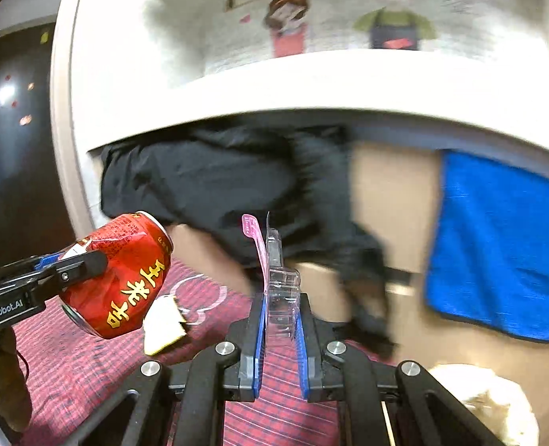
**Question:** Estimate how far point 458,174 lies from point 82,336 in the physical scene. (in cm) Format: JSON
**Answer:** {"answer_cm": 55.8}

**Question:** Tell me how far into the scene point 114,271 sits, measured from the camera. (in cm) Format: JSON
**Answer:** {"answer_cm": 16.4}

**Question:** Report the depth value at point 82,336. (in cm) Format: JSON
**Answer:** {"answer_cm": 29.0}

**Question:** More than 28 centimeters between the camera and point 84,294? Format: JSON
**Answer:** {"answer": false}

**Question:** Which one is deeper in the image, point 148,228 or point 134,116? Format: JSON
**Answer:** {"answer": "point 134,116"}

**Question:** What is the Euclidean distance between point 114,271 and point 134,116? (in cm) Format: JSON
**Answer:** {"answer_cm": 35.4}

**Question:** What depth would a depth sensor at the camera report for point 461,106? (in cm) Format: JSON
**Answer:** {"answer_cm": 13.2}

